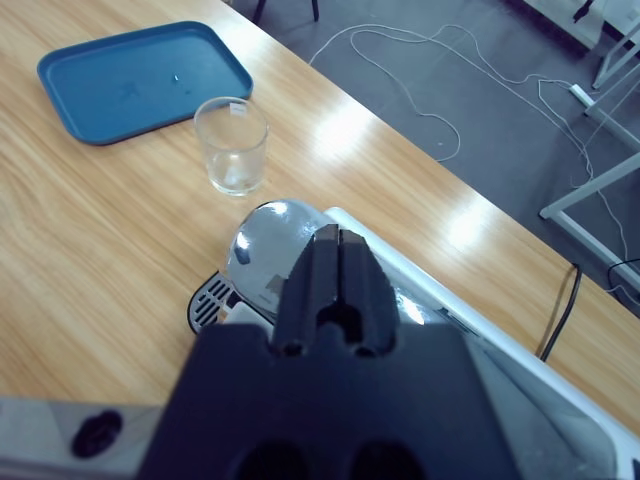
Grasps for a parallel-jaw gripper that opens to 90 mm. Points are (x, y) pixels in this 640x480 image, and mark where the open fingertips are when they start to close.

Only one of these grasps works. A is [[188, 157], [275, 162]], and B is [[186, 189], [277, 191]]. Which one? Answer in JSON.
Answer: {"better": "A", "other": "misses"}

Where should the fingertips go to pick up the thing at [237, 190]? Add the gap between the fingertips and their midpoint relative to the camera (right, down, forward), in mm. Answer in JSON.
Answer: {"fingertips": [[188, 141], [275, 145]], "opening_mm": 90, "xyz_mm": [-103, -121, 323]}

